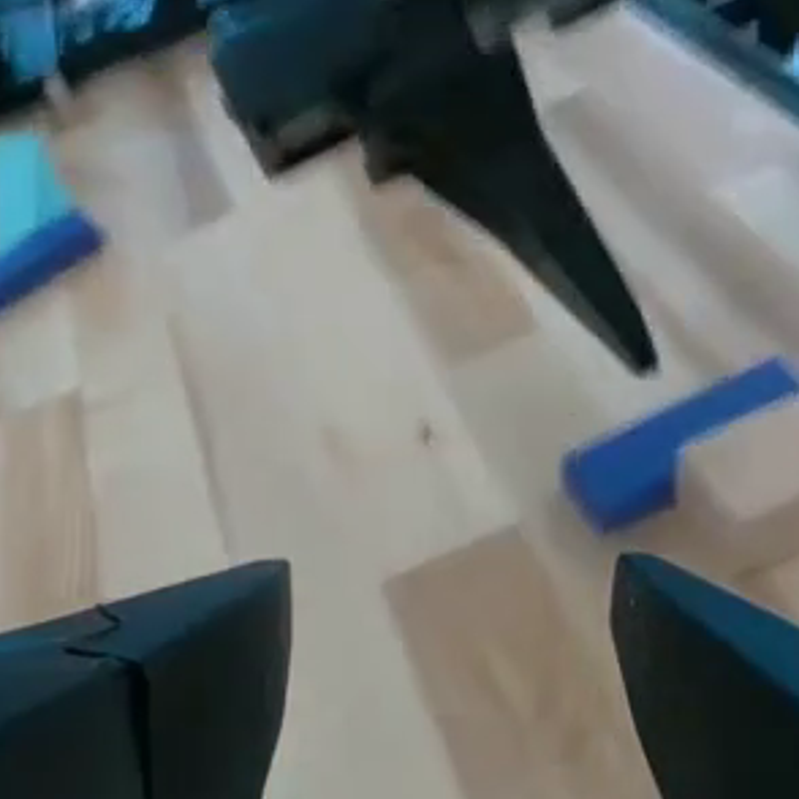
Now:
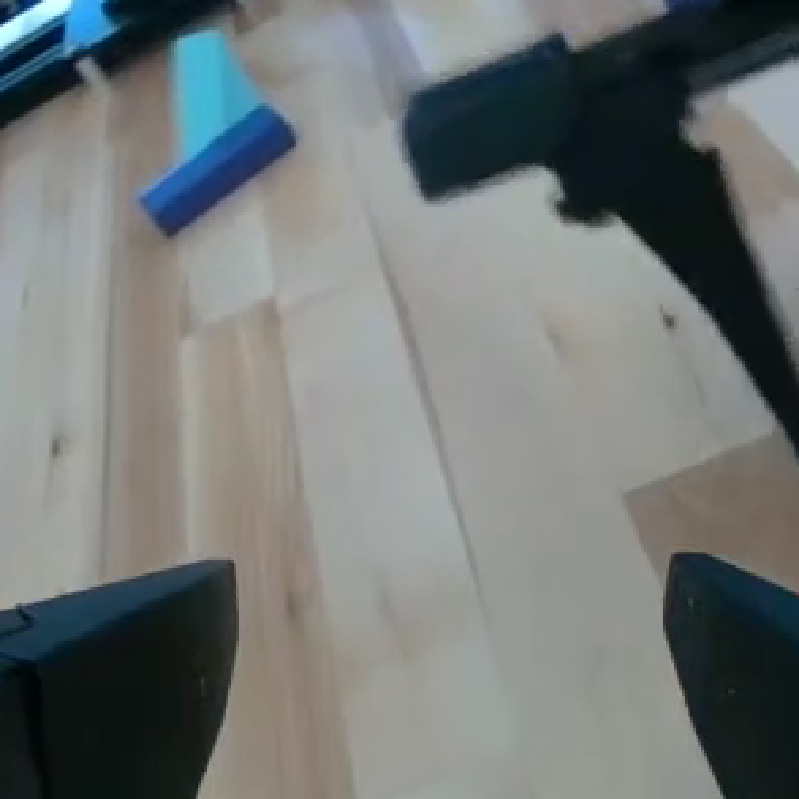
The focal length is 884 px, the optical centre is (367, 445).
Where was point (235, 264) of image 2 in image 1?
[40, 358]
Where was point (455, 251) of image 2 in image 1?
[247, 358]
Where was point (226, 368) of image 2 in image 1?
[29, 457]
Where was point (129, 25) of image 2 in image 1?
out of view
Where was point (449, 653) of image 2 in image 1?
hidden
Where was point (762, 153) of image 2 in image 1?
[503, 291]
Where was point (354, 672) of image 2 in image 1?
hidden
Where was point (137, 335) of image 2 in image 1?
out of view
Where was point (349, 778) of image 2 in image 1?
out of view
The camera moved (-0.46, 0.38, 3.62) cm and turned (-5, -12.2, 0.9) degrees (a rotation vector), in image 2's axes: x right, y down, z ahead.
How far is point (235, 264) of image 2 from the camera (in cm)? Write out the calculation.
In image 1: (40, 358)
Lens distortion: small
With the camera's turn undone = (40, 358) rotated by (5, 12.2, -0.9) degrees = (237, 289)
Shift in y = 289 - 264 = 25 px
Pixels from centre = 289 - 445 = -156 px
Depth = (focal length × move down - pixels from centre × move ahead) / shift = (884 × 0.38 - (-156) × 3.62) / 25 = (335.92 - (-564.72)) / 25 = 900.64 / 25 = 36.0 cm
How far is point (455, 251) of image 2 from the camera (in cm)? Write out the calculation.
In image 1: (247, 358)
Lens distortion: small
With the camera's turn undone = (247, 358) rotated by (5, 12.2, -0.9) degrees = (434, 280)
Shift in y = 280 - 251 = 29 px
Pixels from centre = 280 - 445 = -165 px
Depth = (focal length × move down - pixels from centre × move ahead) / shift = (884 × 0.38 - (-165) × 3.62) / 29 = (335.92 - (-597.3)) / 29 = 933.22 / 29 = 32.2 cm
